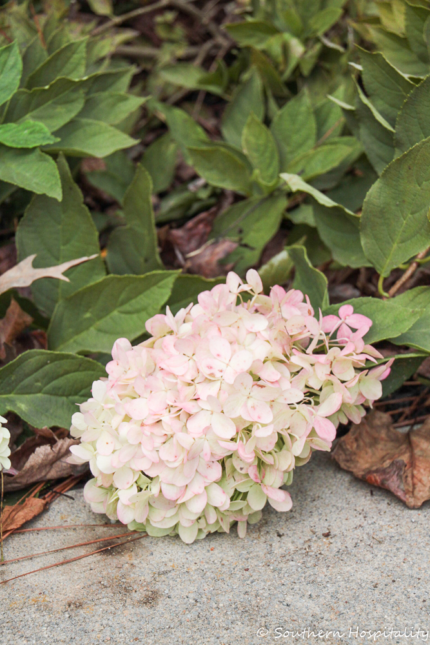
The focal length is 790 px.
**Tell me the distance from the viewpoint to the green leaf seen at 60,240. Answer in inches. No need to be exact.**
19 inches

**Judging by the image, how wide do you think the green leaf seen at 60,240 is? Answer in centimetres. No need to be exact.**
5 centimetres

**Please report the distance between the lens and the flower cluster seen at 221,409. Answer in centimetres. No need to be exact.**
37 centimetres

